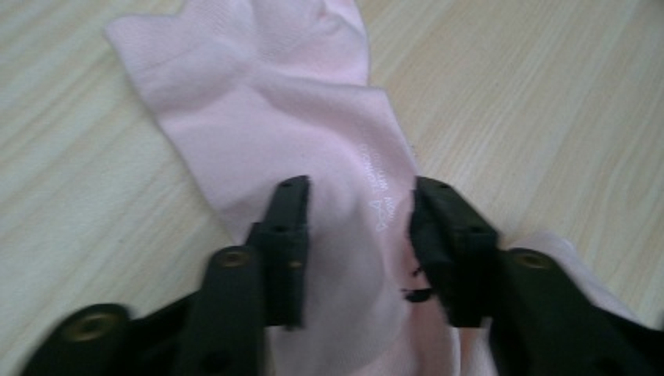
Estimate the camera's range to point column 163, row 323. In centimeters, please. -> Point column 163, row 323 sits 6.3 centimeters from the camera.
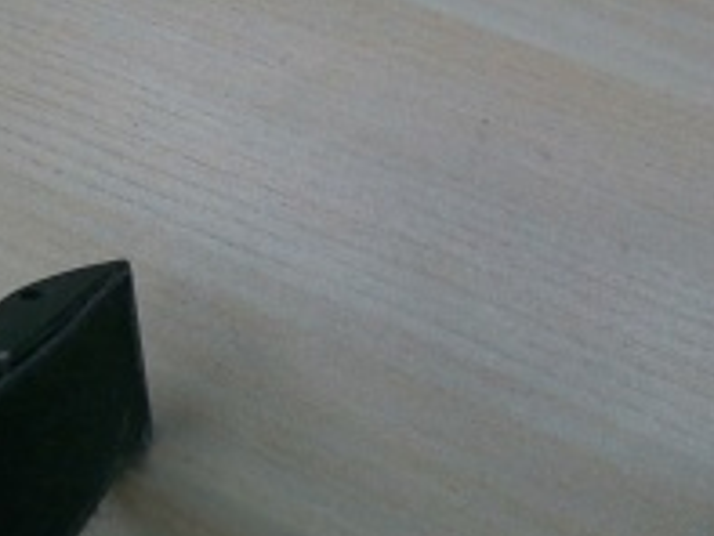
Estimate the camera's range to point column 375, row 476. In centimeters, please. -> Point column 375, row 476 sits 10.0 centimeters from the camera.
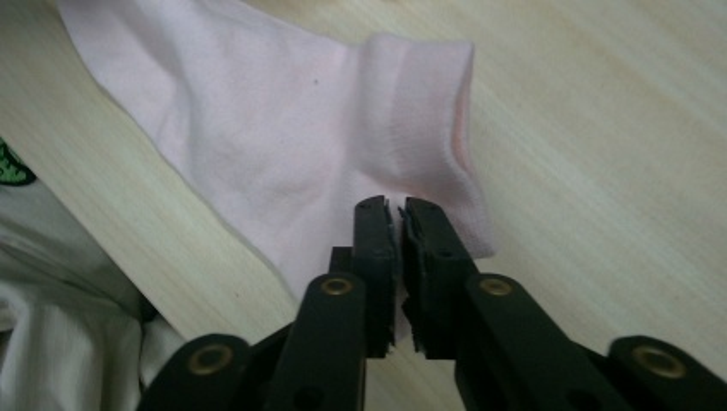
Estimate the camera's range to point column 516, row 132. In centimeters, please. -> Point column 516, row 132 sits 14.2 centimeters from the camera.
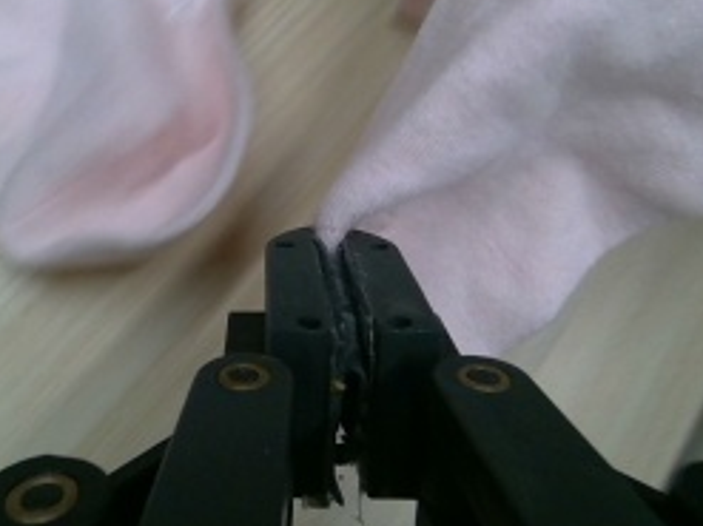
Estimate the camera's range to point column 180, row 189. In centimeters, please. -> Point column 180, row 189 sits 13.1 centimeters from the camera.
